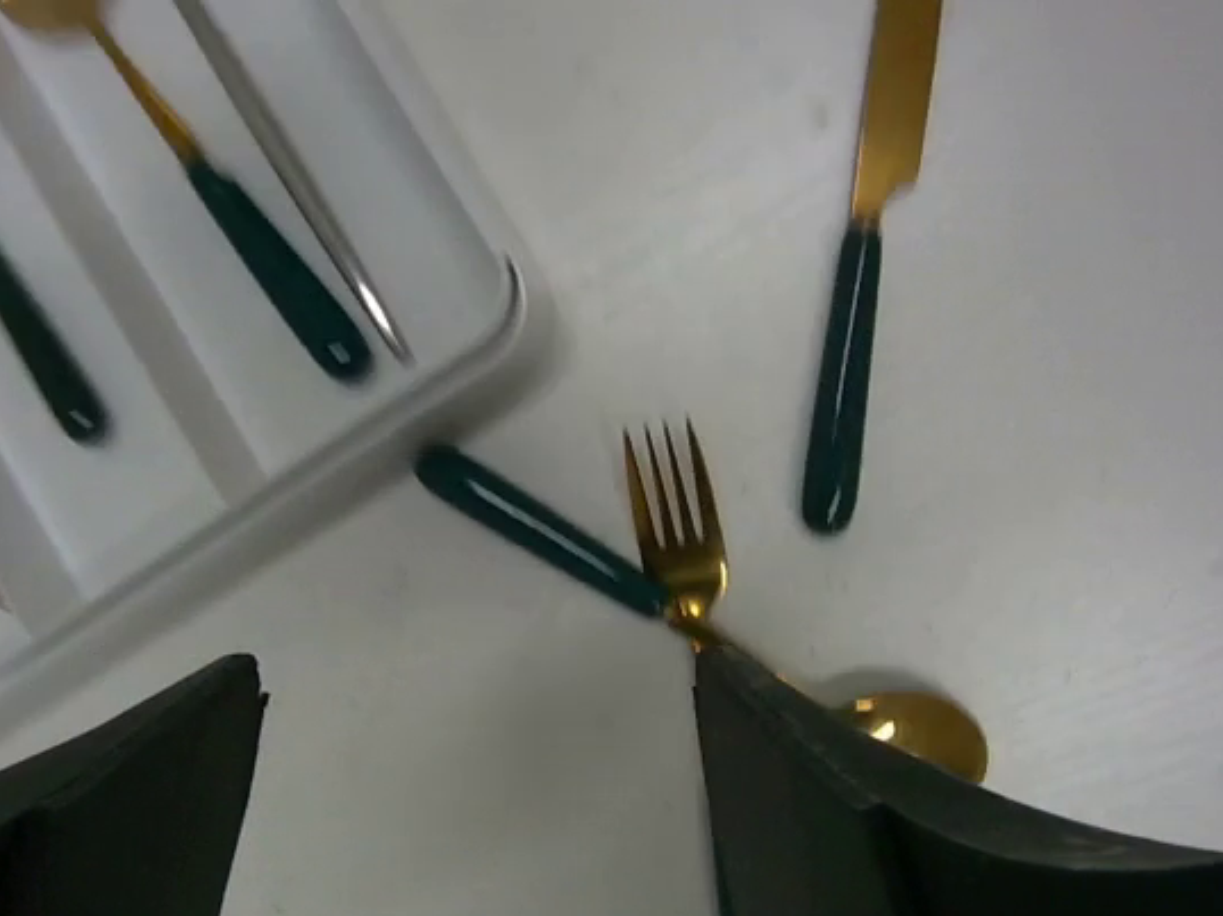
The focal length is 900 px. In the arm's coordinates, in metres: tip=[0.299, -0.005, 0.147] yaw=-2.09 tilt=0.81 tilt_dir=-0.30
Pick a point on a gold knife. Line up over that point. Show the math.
Gold knife: pixel (835, 410)
Where the gripper would land: (582, 584)
Error right in the picture ≈ 0.068 m
Error up in the picture ≈ 0.047 m
Picture right, in the arm's axes = (cos(yaw), sin(yaw)) = (cos(-2.09), sin(-2.09)) = (-0.496, -0.868)
Picture up, in the arm's axes = (-sin(yaw), cos(yaw)) = (0.868, -0.496)
Move = error right * picture right + error up * picture up = 0.068 * (-0.496, -0.868) + 0.047 * (0.868, -0.496) = (0.007, -0.082) m
Target = tip + move = (0.299, -0.005) + (0.007, -0.082) = (0.306, -0.087) m
Length of the move = sqrt(0.007^2 + (-0.082)^2) = 0.082 m
Lined up to begin with (within 0.02 m)? 0.082 >= 0.02, so no
